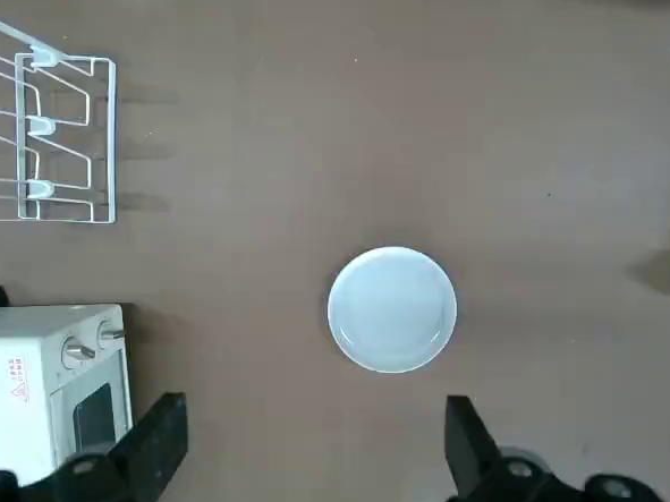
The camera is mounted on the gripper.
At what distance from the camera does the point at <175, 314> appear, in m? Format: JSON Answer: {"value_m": 0.659}
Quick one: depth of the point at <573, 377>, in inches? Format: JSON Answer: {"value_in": 25.8}
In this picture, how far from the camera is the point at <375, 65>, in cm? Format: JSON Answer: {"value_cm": 62.2}
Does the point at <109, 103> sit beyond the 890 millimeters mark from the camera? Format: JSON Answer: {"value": false}
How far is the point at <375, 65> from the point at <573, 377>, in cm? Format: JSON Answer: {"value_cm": 54.9}
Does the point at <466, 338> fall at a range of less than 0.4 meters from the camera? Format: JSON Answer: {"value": false}
